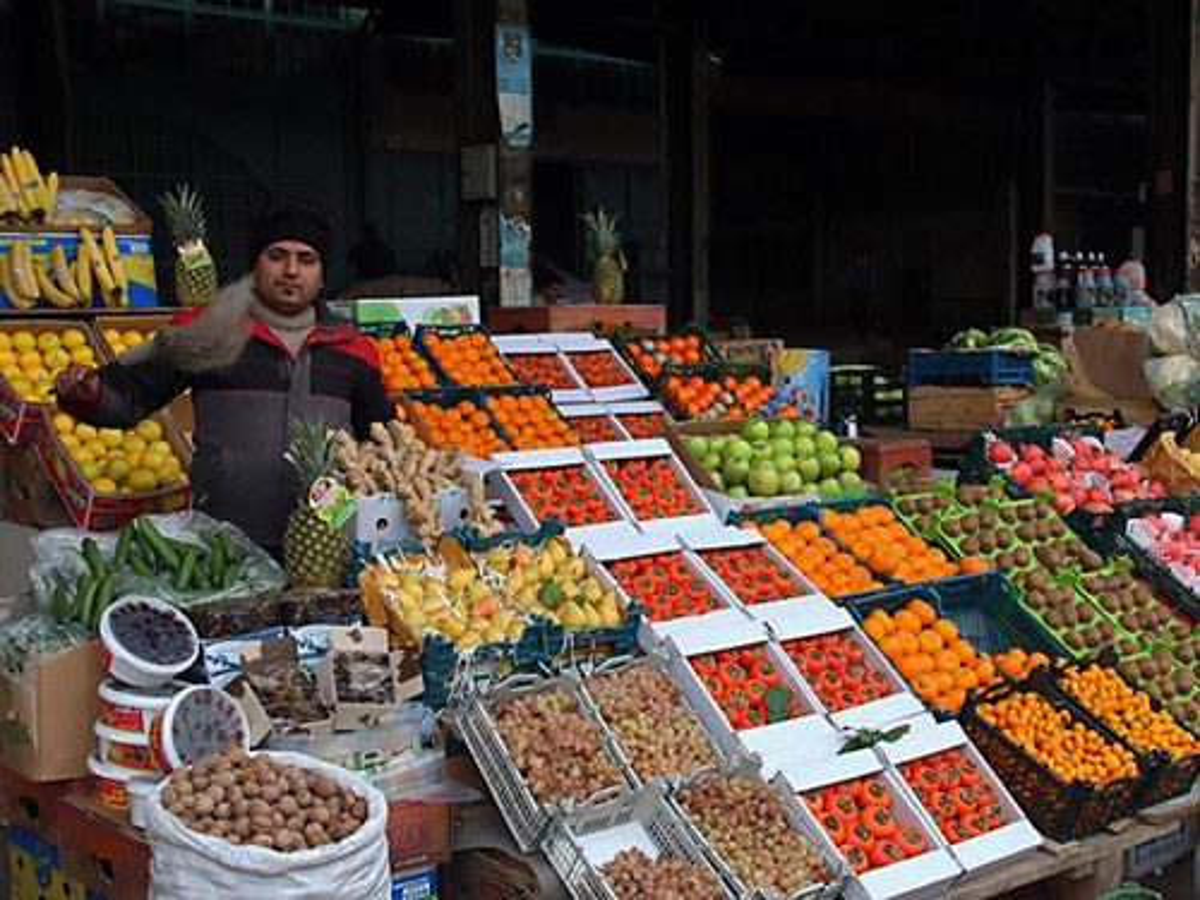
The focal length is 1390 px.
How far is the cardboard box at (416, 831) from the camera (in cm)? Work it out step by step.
Edges: (409, 800), (409, 867)
Physical size ~ 15.0 cm
Size in pixels = 867 - 800 = 67 px
Distance = focal length * physical size / size in pixels = 1390 * 15.0 / 67 = 311.2 cm
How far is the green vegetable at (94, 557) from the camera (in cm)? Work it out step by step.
Edges: (83, 538), (103, 576)
Physical size ~ 10.9 cm
Size in pixels = sqrt((103 - 83)**2 + (576 - 538)**2) = 43 px
Distance = focal length * physical size / size in pixels = 1390 * 10.9 / 43 = 352.3 cm
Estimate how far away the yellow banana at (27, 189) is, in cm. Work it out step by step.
Edges: (25, 149), (25, 223)
Physical size ~ 27.4 cm
Size in pixels = 223 - 149 = 74 px
Distance = focal length * physical size / size in pixels = 1390 * 27.4 / 74 = 514.7 cm
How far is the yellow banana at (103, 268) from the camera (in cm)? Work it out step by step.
Edges: (90, 229), (114, 308)
Physical size ~ 30.5 cm
Size in pixels = sqrt((114 - 90)**2 + (308 - 229)**2) = 83 px
Distance = focal length * physical size / size in pixels = 1390 * 30.5 / 83 = 510.8 cm
